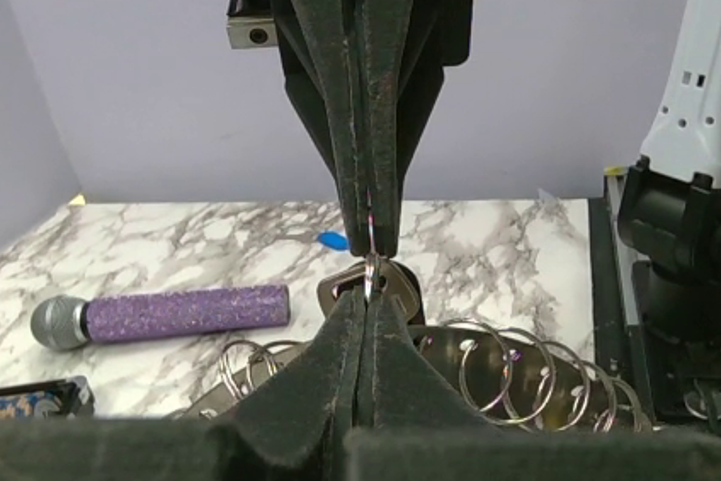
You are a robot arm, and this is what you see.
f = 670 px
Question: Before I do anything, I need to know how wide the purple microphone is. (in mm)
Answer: 42

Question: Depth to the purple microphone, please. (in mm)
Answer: 605

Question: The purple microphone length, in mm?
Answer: 236

